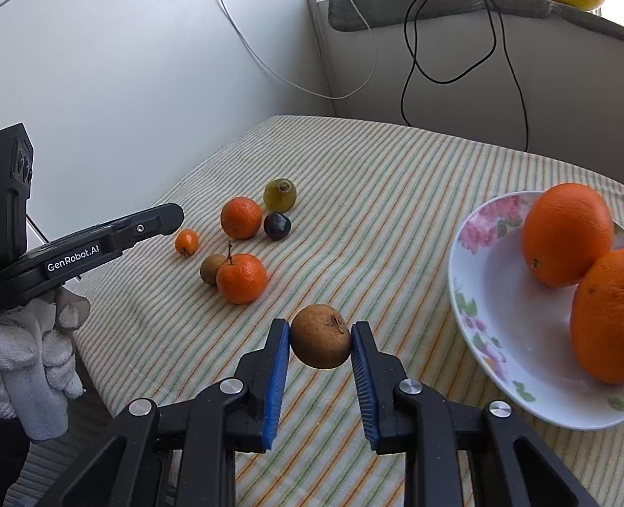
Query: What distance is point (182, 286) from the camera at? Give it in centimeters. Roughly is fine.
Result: 25 cm.
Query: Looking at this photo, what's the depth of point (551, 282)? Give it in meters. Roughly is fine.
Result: 0.14 m.
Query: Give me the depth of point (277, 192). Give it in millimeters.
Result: 279 mm.
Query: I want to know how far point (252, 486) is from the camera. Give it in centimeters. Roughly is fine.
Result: 13 cm.
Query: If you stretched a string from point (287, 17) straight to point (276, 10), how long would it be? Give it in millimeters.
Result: 34 mm.
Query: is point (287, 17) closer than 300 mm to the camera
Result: No.
